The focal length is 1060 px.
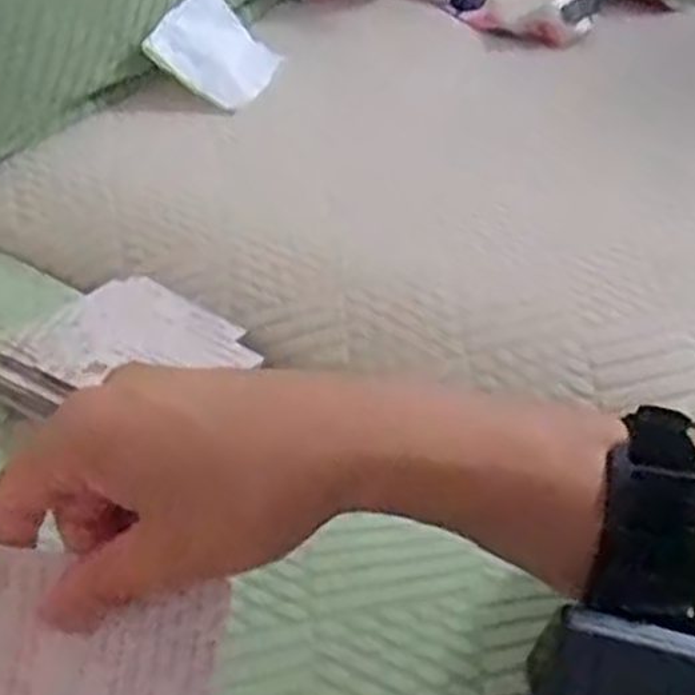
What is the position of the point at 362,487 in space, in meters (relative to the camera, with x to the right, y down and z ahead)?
(0.005, 0.043, 0.329)

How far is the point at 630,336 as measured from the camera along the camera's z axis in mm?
568

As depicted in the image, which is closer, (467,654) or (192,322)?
(467,654)

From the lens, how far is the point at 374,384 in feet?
1.100

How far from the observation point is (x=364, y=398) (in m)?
0.332

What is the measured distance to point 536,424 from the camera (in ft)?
1.093

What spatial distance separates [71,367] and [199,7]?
357 mm

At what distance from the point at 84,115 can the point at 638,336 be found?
406mm

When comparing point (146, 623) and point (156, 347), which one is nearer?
point (146, 623)

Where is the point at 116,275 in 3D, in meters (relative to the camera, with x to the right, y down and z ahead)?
(-0.140, -0.044, 0.647)

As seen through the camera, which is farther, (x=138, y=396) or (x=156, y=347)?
(x=156, y=347)

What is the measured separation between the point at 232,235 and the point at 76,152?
138mm

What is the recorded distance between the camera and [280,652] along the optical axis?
17.36 inches

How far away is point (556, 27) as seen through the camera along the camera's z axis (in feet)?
2.765

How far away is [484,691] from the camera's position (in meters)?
0.433

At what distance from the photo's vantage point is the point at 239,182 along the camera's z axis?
27.08 inches

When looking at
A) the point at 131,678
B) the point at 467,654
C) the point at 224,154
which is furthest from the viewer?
the point at 224,154

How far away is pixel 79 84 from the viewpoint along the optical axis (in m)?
0.731

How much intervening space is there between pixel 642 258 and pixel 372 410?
36.6 centimetres

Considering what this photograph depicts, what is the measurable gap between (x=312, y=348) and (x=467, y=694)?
227 millimetres

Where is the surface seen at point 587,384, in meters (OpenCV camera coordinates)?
(0.126, 0.020, 0.553)

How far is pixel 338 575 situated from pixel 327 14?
0.559m

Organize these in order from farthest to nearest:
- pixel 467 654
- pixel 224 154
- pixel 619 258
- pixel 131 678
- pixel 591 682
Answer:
pixel 224 154 → pixel 619 258 → pixel 467 654 → pixel 131 678 → pixel 591 682
